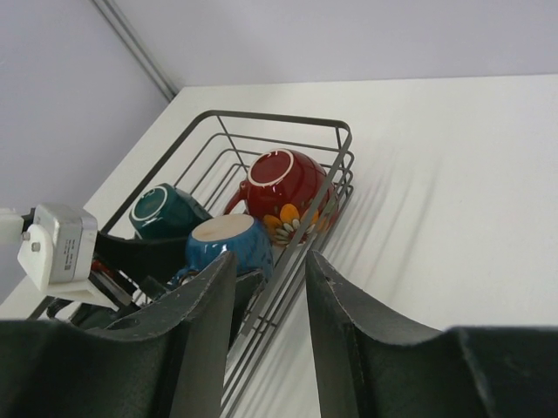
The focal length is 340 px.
* **camera-nearest of the spot at x=370, y=184 and the spot at x=525, y=207:** The spot at x=525, y=207
* **camera-nearest of the spot at x=367, y=134 and the spot at x=302, y=298:** The spot at x=302, y=298
* **camera-nearest of the spot at x=145, y=191 and the spot at x=254, y=271:** The spot at x=254, y=271
* **the spot at x=241, y=259 camera distance:** 30.5 cm
* **real distance the spot at x=367, y=134 to the spot at x=525, y=207:** 22.3 cm
* **the spot at x=241, y=259–the spot at x=302, y=298 distance:** 11.6 cm
